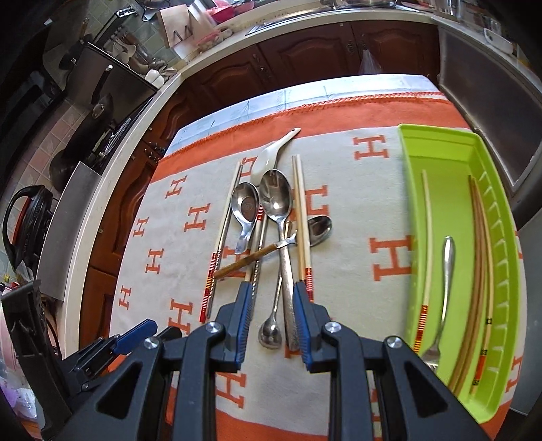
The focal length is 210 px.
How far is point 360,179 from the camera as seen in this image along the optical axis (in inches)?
8.80

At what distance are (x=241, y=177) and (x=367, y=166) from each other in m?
0.18

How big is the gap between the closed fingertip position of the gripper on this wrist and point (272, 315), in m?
0.08

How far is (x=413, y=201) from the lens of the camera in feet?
0.48

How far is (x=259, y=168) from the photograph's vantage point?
272mm

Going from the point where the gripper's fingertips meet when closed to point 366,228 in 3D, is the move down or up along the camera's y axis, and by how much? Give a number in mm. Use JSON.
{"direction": "up", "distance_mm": 42}

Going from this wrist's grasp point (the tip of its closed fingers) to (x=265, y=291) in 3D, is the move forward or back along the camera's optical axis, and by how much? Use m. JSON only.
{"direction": "forward", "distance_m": 0.087}

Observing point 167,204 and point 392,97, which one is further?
point 167,204

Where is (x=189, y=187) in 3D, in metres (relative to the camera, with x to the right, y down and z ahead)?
(-0.149, -0.084, 0.349)

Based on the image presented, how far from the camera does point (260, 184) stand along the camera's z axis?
0.25 m

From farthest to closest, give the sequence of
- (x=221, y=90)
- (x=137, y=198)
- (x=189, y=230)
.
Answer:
(x=221, y=90)
(x=137, y=198)
(x=189, y=230)

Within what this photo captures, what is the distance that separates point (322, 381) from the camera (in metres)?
0.15

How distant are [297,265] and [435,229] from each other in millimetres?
154

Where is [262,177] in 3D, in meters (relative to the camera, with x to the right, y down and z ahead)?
(-0.011, -0.070, 0.251)

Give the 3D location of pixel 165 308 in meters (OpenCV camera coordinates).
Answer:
(-0.156, 0.110, 0.262)

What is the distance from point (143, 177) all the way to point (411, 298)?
2.232 ft

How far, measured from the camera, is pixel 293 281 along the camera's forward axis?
20.7 centimetres

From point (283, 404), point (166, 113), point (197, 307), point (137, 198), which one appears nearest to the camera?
point (283, 404)

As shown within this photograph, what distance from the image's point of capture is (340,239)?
20.6 centimetres

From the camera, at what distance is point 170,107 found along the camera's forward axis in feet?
2.00

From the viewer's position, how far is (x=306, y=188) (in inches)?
9.76

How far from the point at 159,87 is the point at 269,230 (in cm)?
89.3

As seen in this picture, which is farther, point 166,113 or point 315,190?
point 166,113

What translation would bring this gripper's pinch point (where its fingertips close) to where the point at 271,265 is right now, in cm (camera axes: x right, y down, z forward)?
(-0.1, -0.2, 9.6)

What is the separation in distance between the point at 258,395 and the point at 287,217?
0.20 m

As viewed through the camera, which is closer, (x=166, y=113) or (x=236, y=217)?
(x=236, y=217)

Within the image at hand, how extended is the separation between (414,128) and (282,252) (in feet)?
0.69
